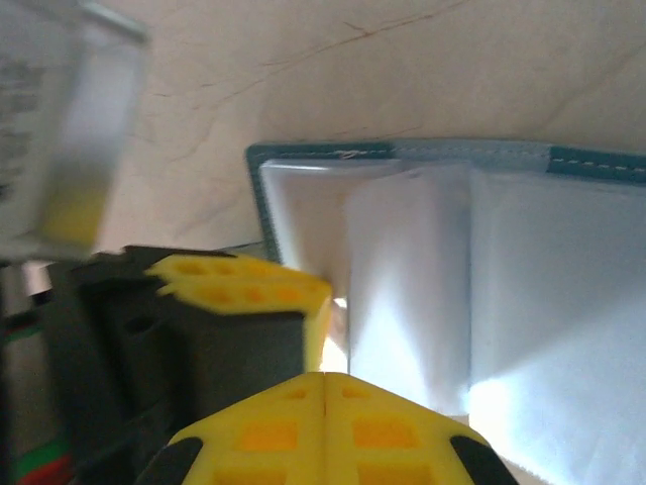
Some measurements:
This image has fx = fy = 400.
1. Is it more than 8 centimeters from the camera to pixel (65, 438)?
No
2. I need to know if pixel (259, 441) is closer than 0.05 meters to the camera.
No
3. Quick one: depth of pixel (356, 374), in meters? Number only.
0.161
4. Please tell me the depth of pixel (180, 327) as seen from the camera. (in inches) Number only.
3.5
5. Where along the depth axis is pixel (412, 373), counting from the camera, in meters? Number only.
0.143
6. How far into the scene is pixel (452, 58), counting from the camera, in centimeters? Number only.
9.9
